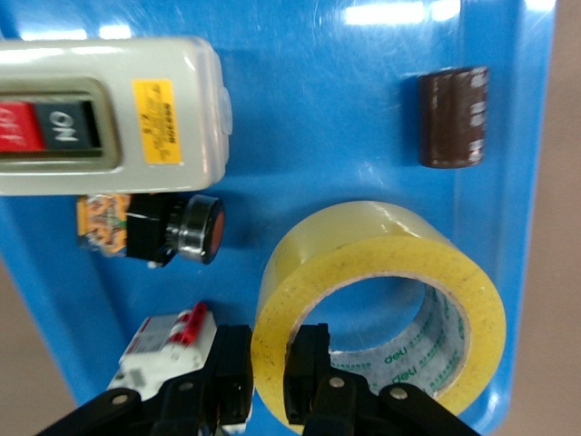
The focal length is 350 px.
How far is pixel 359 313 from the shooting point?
0.743 ft

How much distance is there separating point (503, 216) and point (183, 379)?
159 mm

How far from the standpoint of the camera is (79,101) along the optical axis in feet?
0.41

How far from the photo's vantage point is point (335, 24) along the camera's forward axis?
0.538ft

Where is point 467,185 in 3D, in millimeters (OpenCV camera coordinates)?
(93, -19, 187)

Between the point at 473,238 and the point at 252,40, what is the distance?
155 millimetres

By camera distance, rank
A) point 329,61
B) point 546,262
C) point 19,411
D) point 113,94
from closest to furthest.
point 113,94, point 329,61, point 546,262, point 19,411

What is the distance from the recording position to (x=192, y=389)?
0.332ft

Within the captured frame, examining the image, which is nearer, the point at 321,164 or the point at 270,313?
the point at 270,313

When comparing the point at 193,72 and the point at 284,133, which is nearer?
the point at 193,72

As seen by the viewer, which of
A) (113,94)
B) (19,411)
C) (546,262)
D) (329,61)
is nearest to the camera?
(113,94)

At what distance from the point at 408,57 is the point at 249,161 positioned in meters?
0.09

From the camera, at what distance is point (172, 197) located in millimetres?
173

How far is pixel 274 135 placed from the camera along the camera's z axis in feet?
0.60

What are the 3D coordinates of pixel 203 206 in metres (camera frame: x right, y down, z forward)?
(-0.044, -0.008, 0.175)

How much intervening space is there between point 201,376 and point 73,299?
0.13 metres

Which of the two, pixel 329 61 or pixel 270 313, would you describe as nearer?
pixel 270 313

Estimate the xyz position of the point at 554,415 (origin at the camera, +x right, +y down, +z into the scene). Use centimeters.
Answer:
(19.6, 14.5, 26.2)

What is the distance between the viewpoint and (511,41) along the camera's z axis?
145 mm

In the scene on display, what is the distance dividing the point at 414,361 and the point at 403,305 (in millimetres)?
44

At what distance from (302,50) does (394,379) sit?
0.570ft

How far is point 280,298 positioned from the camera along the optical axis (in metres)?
0.14

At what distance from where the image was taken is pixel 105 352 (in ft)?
0.71
